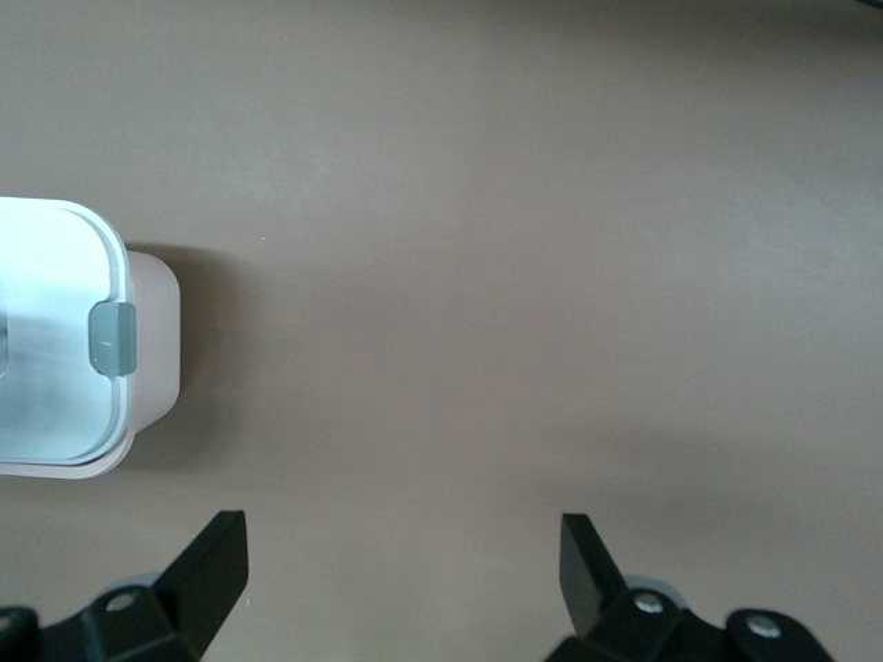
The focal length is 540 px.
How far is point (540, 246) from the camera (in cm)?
57.1
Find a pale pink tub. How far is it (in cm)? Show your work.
Location: (159, 338)
Endpoints: (89, 210), (89, 476)
Apparent size = 476 − 210 = 266 px
Actual size ≈ 23.2 cm
Distance = focal length × actual size / apparent size = 540 × 23.2 / 266 = 47.1 cm
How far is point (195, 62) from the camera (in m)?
0.562
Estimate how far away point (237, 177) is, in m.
0.575
